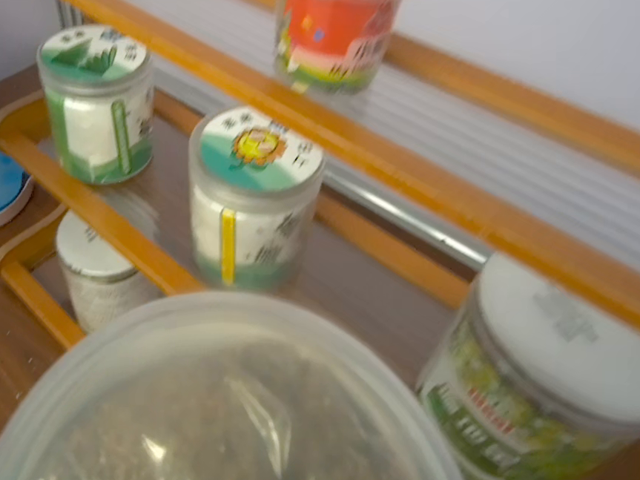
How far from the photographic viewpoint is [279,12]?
0.233 m

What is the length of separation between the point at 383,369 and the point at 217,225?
21.8 cm

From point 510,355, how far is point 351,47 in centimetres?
14.0

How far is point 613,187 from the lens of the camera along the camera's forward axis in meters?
0.258

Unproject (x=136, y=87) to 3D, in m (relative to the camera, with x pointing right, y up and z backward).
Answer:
(-0.133, 0.105, -0.341)

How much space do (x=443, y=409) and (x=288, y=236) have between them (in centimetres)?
11.9

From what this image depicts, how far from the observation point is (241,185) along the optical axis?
11.18 inches

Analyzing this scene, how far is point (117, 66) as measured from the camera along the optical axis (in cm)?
33.1

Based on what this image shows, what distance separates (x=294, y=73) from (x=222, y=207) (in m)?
0.083

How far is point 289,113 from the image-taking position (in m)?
0.239

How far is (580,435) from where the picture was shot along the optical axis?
236 mm

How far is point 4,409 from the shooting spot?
15.70 inches

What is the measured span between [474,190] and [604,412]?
9.1cm

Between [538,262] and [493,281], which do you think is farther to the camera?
[493,281]

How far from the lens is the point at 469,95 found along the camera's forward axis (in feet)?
0.930

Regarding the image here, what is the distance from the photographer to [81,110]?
321 mm

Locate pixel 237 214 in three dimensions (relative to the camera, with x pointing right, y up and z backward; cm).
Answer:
(-4.9, 1.4, -28.9)

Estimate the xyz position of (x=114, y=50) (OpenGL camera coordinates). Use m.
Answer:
(-0.151, 0.132, -0.341)

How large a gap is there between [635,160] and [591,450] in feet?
0.397
